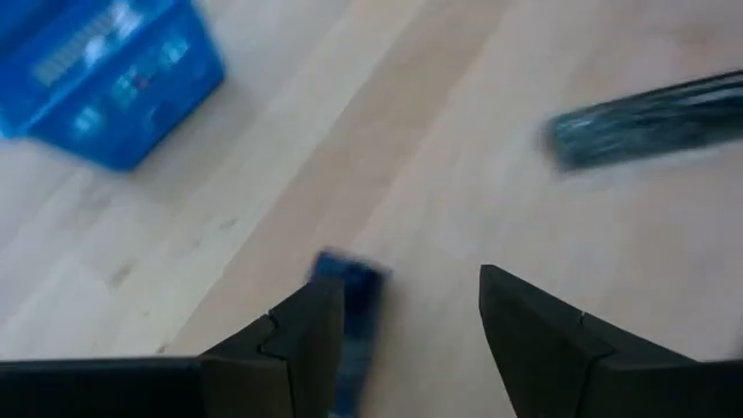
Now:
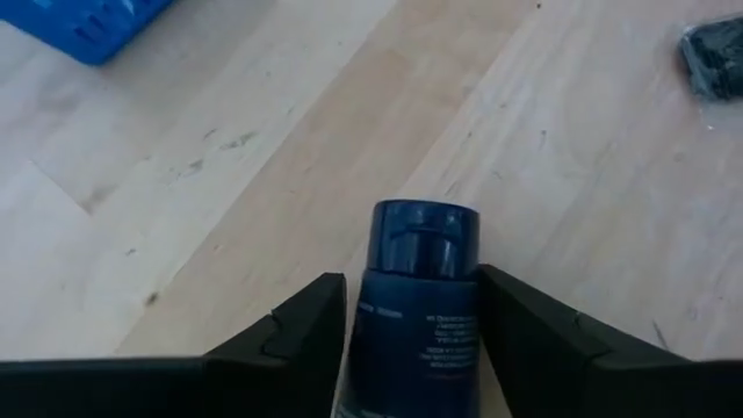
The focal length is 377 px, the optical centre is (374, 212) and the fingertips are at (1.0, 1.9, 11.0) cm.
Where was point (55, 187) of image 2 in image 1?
[89, 269]
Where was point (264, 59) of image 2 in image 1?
[247, 162]
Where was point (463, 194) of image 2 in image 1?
[390, 254]
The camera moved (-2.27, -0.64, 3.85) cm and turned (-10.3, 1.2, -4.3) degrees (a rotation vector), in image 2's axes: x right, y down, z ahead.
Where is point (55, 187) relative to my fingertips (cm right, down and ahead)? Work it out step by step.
In image 1: (89, 269)
Lens distortion: small
Without the rotation = (89, 269) rotated by (10.3, -1.2, 4.3) degrees = (77, 179)
Disparity in x = 77 - 55 = 22 px
Pixels from centre = 77 - 374 = -297 px
Depth = (focal length × move right - pixels from centre × move ahead) / disparity = (377 × (-2.27) - (-297) × 3.85) / 22 = (-855.79 - (-1143.45)) / 22 = 287.66 / 22 = 13.1 cm
Right of the camera ≈ -11.3 cm
Down from the camera ≈ -0.9 cm
From the fingertips = (right, down, depth) - fingertips = (-11.3, -0.9, 13.1) - (1.0, 1.9, 11.0) = (-12.3, -2.8, 2.1) cm
Between the fingers? no
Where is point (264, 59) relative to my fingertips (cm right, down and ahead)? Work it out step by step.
In image 1: (247, 162)
Lens distortion: small
Without the rotation = (247, 162) rotated by (10.3, -1.2, 4.3) degrees = (239, 80)
Disparity in x = 239 - 264 = -25 px
Pixels from centre = 239 - 374 = -135 px
Depth = (focal length × move right - pixels from centre × move ahead) / disparity = (377 × (-2.27) - (-135) × 3.85) / (-25) = (-855.79 - (-519.75)) / (-25) = -336.04 / (-25) = 13.4 cm
Right of the camera = (x - centre x) × depth / focal length = (264 - 374) × 13.4 / 377 = -3.9 cm
Down from the camera = (y - centre y) × depth / focal length = (59 - 212) × 13.4 / 377 = -5.4 cm
From the fingertips = (right, down, depth) - fingertips = (-3.9, -5.4, 13.4) - (1.0, 1.9, 11.0) = (-4.9, -7.3, 2.4) cm
Between the fingers? no
